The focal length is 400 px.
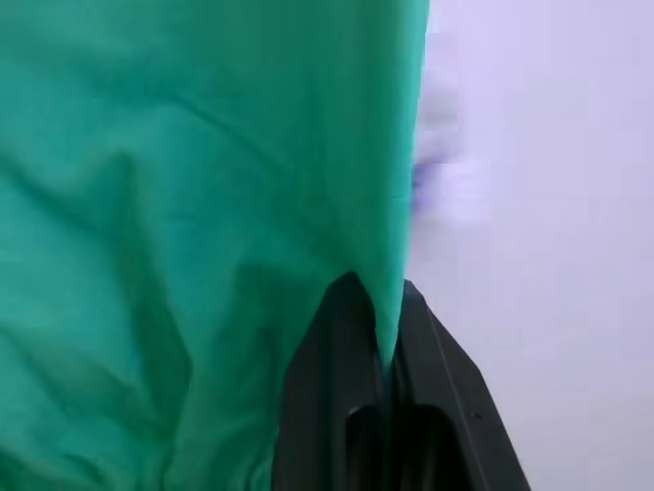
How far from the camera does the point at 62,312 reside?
102 millimetres

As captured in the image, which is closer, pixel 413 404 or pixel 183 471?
pixel 413 404

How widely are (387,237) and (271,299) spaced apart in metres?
0.05

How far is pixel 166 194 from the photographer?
0.323ft

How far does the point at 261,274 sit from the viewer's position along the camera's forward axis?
101 mm

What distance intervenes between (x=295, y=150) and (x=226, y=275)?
3.5 centimetres

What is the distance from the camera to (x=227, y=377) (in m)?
0.10

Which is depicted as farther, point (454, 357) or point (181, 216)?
point (181, 216)

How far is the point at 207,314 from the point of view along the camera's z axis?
0.10m

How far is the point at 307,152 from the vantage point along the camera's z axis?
0.09 m

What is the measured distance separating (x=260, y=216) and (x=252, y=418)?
5.2cm

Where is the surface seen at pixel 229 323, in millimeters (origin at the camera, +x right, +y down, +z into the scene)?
(-24, 19, 100)

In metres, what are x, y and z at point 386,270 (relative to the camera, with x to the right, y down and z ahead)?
(0.010, 0.004, 0.064)

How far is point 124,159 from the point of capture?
0.10m

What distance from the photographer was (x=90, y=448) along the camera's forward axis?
0.376 feet

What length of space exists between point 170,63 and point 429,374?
9.0 cm

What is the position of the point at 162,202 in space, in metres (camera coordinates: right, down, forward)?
(-0.039, -0.011, 0.098)

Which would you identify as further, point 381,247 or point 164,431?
point 164,431

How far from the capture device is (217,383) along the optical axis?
0.331 ft
